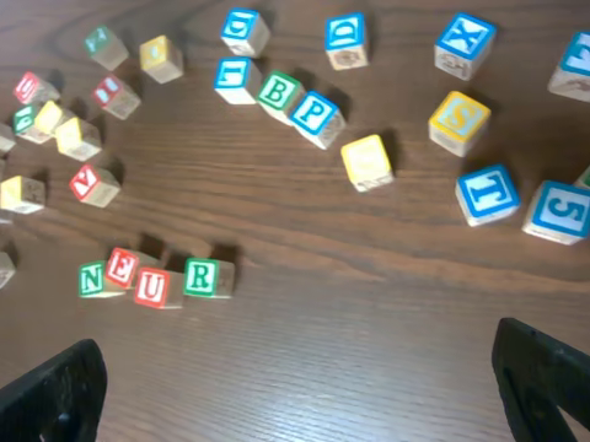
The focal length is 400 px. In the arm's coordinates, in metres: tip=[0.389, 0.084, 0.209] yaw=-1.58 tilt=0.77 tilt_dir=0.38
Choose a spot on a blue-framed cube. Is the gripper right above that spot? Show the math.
Blue-framed cube: pixel (488, 197)
Spot straight below the gripper: (388, 340)
Offset right in the picture ≈ 0.073 m
Offset up in the picture ≈ 0.093 m
Picture right, in the arm's axes = (cos(yaw), sin(yaw)) = (cos(-1.58), sin(-1.58)) = (-0.009, -1.000)
Picture up, in the arm's axes = (-sin(yaw), cos(yaw)) = (1.000, -0.009)
Move = offset right * picture right + offset up * picture up = 0.073 * (-0.009, -1.000) + 0.093 * (1.000, -0.009) = (0.092, -0.074) m
New position = tip + move = (0.389, 0.084) + (0.092, -0.074) = (0.481, 0.010) m
Length of the move = sqrt(0.092^2 + (-0.074)^2) = 0.118 m
Lined up (within 0.02 m)? 0.118 >= 0.02, so no
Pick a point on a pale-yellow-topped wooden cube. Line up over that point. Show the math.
Pale-yellow-topped wooden cube: pixel (21, 189)
Spot straight below the gripper: (388, 340)
Offset right in the picture ≈ -0.368 m
Offset up in the picture ≈ 0.148 m
Picture right, in the arm's axes = (cos(yaw), sin(yaw)) = (cos(-1.58), sin(-1.58)) = (-0.009, -1.000)
Picture up, in the arm's axes = (-sin(yaw), cos(yaw)) = (1.000, -0.009)
Move = offset right * picture right + offset up * picture up = -0.368 * (-0.009, -1.000) + 0.148 * (1.000, -0.009) = (0.151, 0.367) m
New position = tip + move = (0.389, 0.084) + (0.151, 0.367) = (0.540, 0.451) m
Length of the move = sqrt(0.151^2 + 0.367^2) = 0.397 m
Lined up before moving (within 0.02 m)? 0.397 >= 0.02, so no
